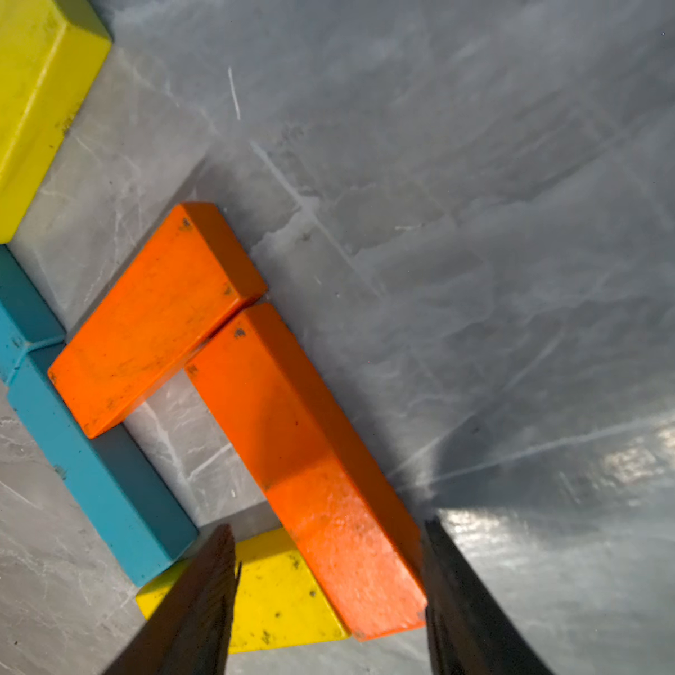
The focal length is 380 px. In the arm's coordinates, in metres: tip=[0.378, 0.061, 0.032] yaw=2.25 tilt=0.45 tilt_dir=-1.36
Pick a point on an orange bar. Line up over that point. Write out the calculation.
Orange bar: at (304, 468)
Going straight down, the gripper lands at: (343, 525)
Gap right in the picture ≈ -0.011 m
Gap up in the picture ≈ 0.013 m
Picture right, in the arm's axes = (cos(yaw), sin(yaw)) = (cos(2.25), sin(2.25)) = (-0.628, 0.778)
Picture up, in the arm's axes = (-sin(yaw), cos(yaw)) = (-0.778, -0.628)
Move = gap right × picture right + gap up × picture up = -0.011 × (-0.628, 0.778) + 0.013 × (-0.778, -0.628) = (-0.003, -0.017) m
Target = tip + move = (0.378, 0.061) + (-0.003, -0.017) = (0.375, 0.044) m
Length of the move = √((-0.003)² + (-0.017)²) = 0.017 m
Lined up before moving (within 0.02 m)? 0.017 < 0.02, so yes
